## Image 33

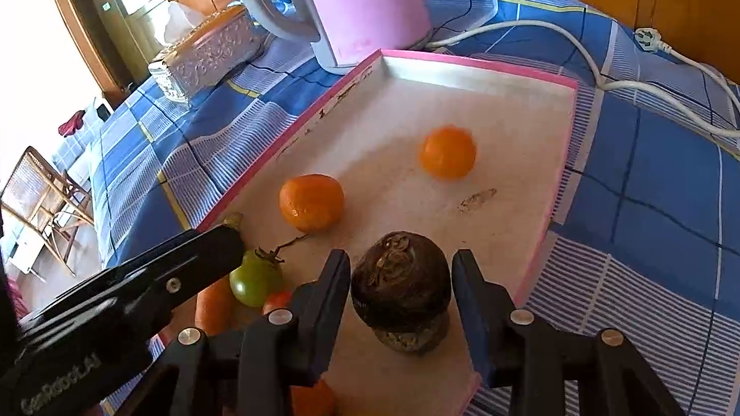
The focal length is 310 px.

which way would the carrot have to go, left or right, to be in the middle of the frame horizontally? right
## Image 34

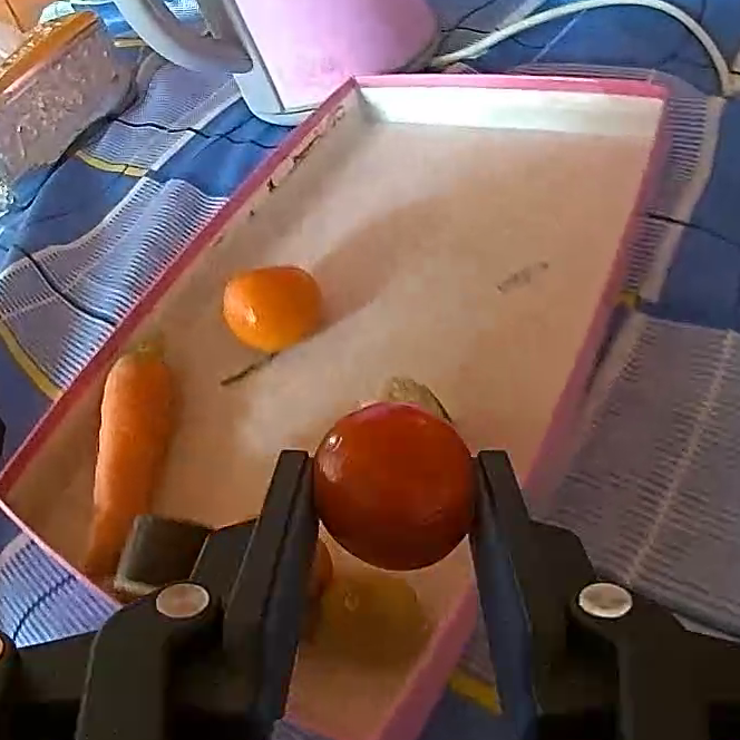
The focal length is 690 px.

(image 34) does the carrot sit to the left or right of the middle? left
